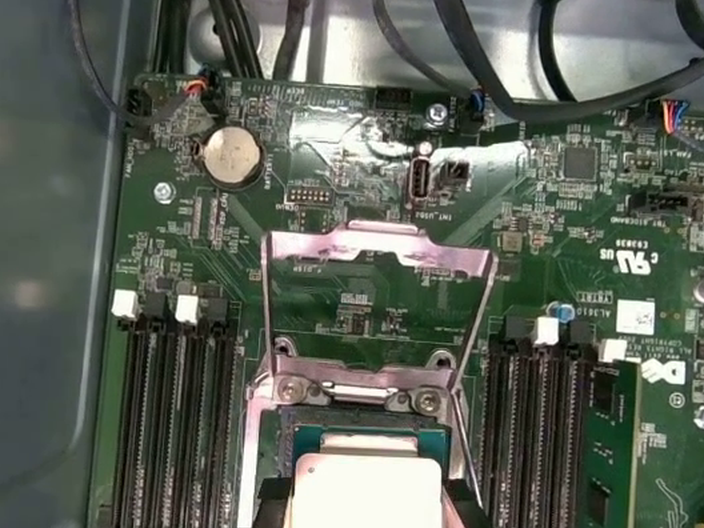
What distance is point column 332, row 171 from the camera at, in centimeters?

18.9 cm.

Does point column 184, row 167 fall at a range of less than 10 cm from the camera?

No.

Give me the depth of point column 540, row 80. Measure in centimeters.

20.5 cm.

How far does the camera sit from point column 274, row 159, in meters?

0.189 m.

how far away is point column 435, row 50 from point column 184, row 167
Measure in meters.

0.106 m.

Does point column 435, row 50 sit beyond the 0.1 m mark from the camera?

Yes.

